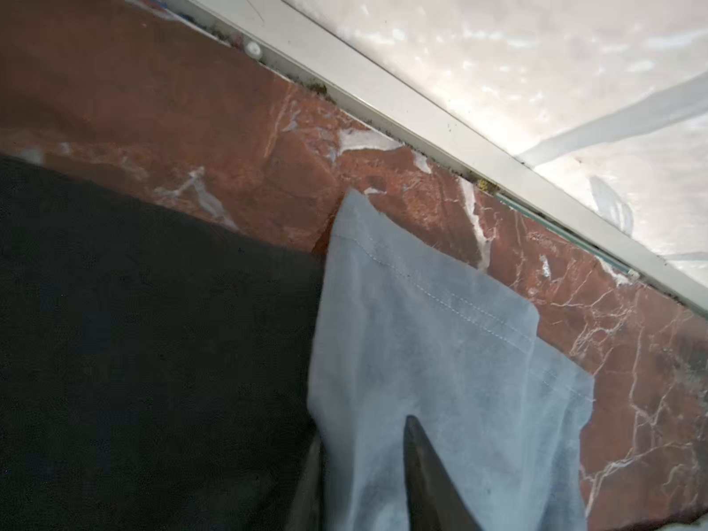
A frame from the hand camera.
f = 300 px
Tell me how far it is between the spot at pixel (317, 486) and the black t-shirt seen at (125, 344). In inches, please.
2.3 inches
distance from camera to the spot at pixel (317, 486)? In inches, please.
I'd estimate 2.9 inches.
Report the point-to-point distance between the spot at pixel (553, 394) and the spot at pixel (299, 287). In inches, please.
6.8 inches or so.
Camera distance of the black t-shirt seen at (125, 344)? In inches, please.
Maybe 3.1 inches.
distance from camera to the spot at pixel (299, 287)? In inches, please.
Its depth is about 3.9 inches.
From where this photo was taken, how far away is the spot at pixel (143, 106)? In inches, please.
About 3.8 inches.
